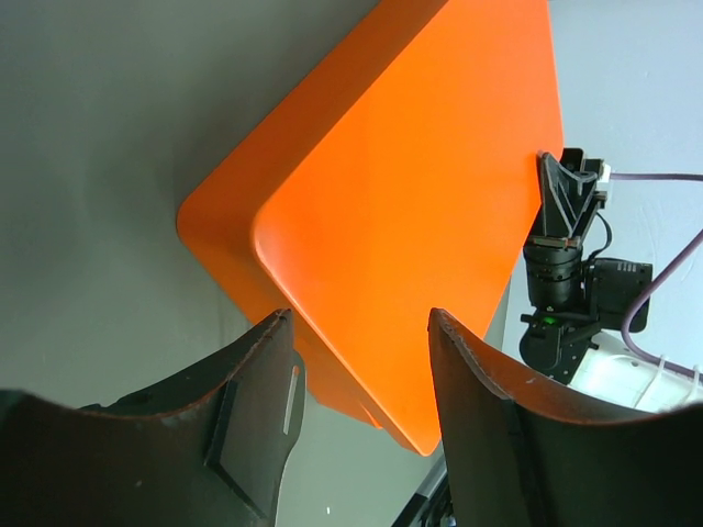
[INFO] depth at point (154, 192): 18 cm.
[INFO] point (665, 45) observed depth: 64 cm.
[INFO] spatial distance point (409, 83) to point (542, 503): 20 cm.
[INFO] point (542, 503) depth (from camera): 6 cm.
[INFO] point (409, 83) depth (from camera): 22 cm.
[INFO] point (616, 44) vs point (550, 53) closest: Point (550, 53).
